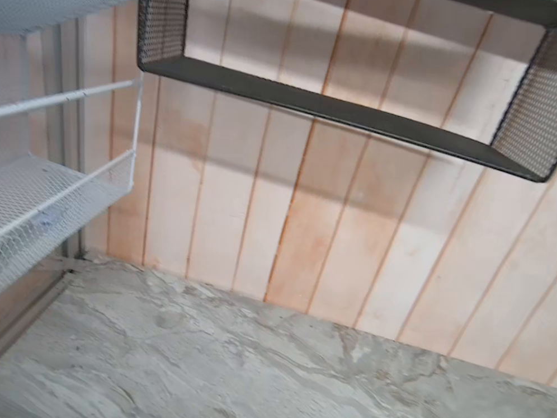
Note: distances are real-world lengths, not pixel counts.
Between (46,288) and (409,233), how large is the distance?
440 millimetres

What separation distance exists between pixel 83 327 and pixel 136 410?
11.9 centimetres

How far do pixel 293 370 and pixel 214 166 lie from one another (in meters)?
0.245

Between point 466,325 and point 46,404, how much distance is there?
49.6cm

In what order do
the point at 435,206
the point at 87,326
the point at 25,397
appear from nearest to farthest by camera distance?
the point at 25,397, the point at 87,326, the point at 435,206

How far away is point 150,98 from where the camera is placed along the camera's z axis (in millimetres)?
452

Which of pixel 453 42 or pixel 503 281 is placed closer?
pixel 453 42

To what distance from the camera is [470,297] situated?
49.3 centimetres

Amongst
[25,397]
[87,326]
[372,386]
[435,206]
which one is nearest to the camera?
[25,397]

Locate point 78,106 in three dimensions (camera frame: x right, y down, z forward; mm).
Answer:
(-234, -109, 440)

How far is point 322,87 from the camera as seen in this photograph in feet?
1.390

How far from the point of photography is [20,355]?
33.2cm

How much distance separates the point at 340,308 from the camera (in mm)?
511

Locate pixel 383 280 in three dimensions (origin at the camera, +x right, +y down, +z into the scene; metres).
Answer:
(0.135, 0.090, 0.495)

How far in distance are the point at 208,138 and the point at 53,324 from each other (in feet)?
0.857

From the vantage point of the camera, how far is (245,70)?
1.385 ft

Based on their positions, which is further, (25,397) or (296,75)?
(296,75)

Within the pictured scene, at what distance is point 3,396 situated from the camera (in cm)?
29.4

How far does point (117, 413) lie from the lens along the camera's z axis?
30.8 cm

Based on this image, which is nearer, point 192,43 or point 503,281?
point 192,43

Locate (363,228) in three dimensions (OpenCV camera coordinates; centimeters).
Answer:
(10.4, 2.5, 47.8)

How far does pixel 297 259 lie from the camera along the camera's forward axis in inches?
19.54

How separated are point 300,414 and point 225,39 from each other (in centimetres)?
36.7
